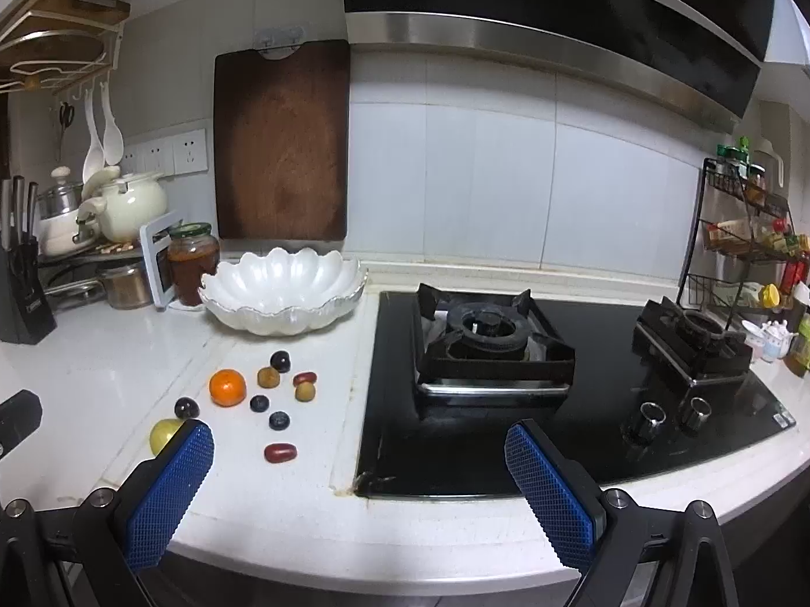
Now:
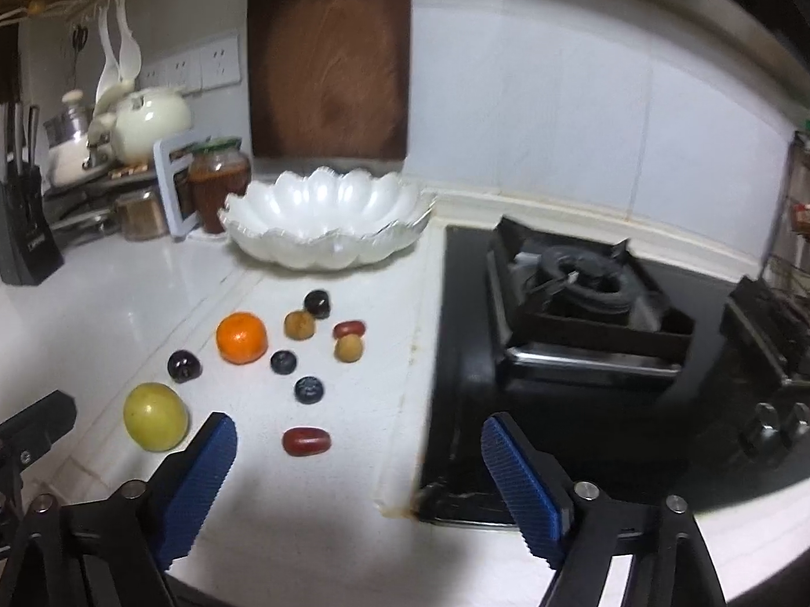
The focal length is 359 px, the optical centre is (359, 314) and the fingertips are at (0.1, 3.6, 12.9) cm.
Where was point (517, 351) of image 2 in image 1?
[429, 385]
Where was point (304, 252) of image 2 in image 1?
[268, 323]
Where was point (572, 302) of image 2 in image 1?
[471, 347]
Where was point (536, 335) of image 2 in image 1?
[441, 373]
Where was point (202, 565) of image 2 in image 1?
[206, 533]
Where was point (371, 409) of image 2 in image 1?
[323, 430]
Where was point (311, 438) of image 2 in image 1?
[284, 450]
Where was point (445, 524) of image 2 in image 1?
[375, 497]
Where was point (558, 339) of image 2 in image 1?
[461, 375]
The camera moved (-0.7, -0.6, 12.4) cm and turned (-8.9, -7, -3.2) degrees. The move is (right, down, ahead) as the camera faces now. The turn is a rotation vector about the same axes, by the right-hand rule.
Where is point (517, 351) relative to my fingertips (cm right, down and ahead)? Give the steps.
In image 1: (429, 385)
Lens distortion: too large to triangulate
Depth by eye ≈ 28.1 cm
Right of the camera ≈ 13.4 cm
Down from the camera ≈ 3.1 cm
Offset = (right, down, depth) - fingertips = (13.4, 3.1, 28.1) - (0.1, 3.6, 12.9) = (13.3, -0.5, 15.2) cm
Is that point where the fingertips would close? no
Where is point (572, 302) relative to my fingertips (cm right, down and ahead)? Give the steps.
In image 1: (471, 347)
Lens distortion: too large to triangulate
Depth by eye ≈ 28.9 cm
Right of the camera ≈ 19.7 cm
Down from the camera ≈ -1.1 cm
Offset = (right, down, depth) - fingertips = (19.7, -1.1, 28.9) - (0.1, 3.6, 12.9) = (19.6, -4.7, 16.0) cm
Is that point where the fingertips would close? no
